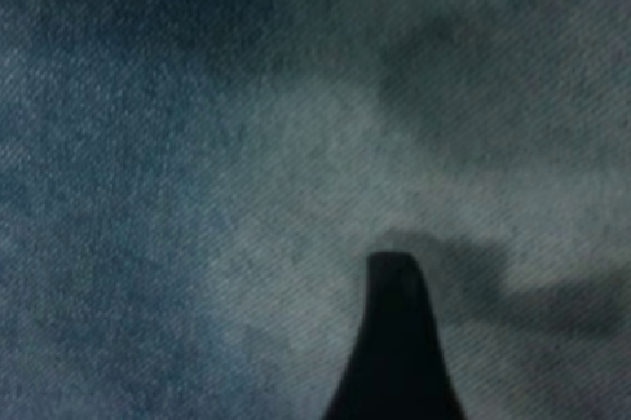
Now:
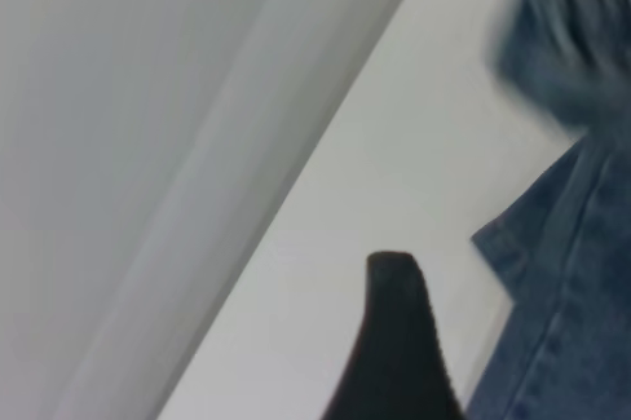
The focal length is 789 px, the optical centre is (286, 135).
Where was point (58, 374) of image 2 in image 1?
out of view
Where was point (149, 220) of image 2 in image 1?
out of view
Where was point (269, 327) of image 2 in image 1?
out of view
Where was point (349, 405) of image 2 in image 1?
on the gripper
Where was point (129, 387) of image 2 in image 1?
out of view
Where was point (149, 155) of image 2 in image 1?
out of view
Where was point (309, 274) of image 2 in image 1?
out of view
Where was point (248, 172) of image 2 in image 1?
out of view
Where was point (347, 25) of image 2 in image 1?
out of view
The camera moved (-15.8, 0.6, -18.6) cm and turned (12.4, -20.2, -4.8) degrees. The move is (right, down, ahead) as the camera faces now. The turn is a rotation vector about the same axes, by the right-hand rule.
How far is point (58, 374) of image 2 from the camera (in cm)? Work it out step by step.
Same point in image 1: out of view, so can't triangulate
Depth by eye ≈ 51.3 cm
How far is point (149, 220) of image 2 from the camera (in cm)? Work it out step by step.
Same point in image 1: out of view, so can't triangulate
Depth by eye ≈ 49.4 cm
